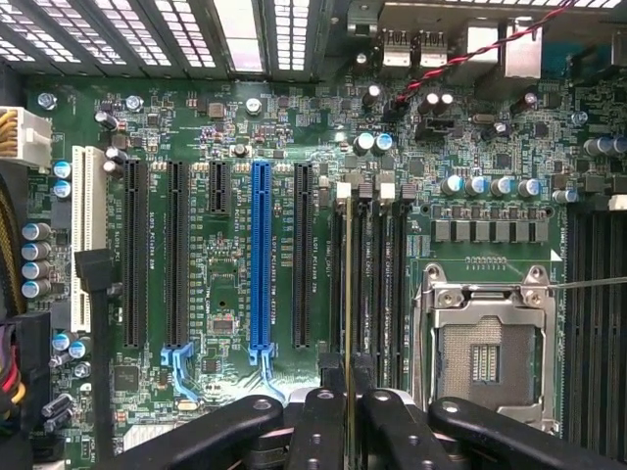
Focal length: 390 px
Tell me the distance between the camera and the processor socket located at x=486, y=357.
Around 7.9 in.

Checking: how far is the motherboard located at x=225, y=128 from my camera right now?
Around 7.6 in.

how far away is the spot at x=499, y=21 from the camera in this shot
Around 6.7 in.

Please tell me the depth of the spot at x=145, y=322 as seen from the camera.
Around 7.5 in.

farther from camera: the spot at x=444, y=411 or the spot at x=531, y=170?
The spot at x=531, y=170.

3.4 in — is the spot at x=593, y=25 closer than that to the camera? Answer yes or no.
No.

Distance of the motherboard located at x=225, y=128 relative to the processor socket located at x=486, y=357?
Around 7.0 in.

